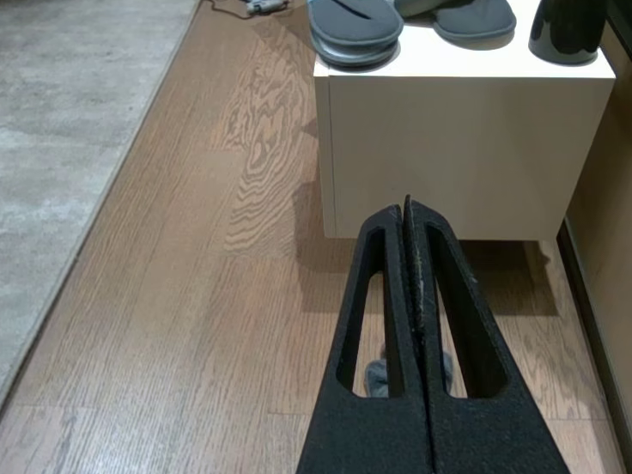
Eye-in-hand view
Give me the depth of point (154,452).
Around 77.5 cm.
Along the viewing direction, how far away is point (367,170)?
78.5 cm.
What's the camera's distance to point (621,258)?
Roughly 75.2 cm from the viewpoint.
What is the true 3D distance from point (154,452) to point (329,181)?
45.0 cm
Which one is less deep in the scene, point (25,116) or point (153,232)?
Closer: point (153,232)
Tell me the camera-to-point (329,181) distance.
Maybe 80.4 cm.
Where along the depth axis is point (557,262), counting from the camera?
97.4 cm from the camera.
